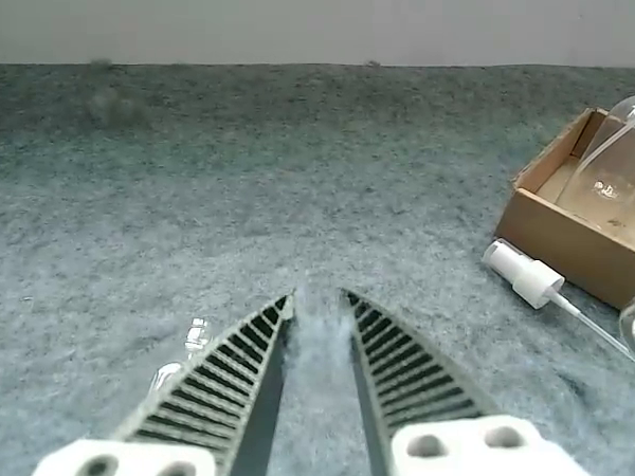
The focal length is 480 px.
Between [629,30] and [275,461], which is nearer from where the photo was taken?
[275,461]

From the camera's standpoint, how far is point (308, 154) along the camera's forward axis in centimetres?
38.1

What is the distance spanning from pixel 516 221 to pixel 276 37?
0.29m

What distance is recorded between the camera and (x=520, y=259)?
28.9 cm

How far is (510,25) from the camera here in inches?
19.95

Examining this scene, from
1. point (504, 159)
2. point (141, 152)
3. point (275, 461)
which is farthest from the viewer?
point (504, 159)

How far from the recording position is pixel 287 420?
21.6 centimetres

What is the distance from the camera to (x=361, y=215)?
1.094 feet

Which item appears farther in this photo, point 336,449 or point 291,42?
point 291,42

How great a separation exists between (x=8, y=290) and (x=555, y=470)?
0.861ft

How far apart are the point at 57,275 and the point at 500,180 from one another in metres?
0.32

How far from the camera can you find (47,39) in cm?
41.4

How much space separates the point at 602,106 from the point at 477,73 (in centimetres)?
14.1

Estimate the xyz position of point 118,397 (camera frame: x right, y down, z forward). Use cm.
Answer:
(-8.8, 7.0, 21.4)

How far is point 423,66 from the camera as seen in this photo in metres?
0.53

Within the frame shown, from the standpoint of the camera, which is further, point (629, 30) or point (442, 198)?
point (629, 30)

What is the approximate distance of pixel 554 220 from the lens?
28.3 centimetres

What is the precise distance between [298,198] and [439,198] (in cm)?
10.8

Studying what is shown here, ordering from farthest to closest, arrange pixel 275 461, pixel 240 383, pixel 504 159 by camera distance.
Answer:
pixel 504 159 → pixel 275 461 → pixel 240 383

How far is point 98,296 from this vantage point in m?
0.25

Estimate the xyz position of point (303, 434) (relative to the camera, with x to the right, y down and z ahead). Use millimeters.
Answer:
(-6, 86, 212)

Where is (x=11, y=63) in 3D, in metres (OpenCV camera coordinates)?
(-0.270, -0.153, 0.422)

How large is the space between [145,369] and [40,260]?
9.6 cm
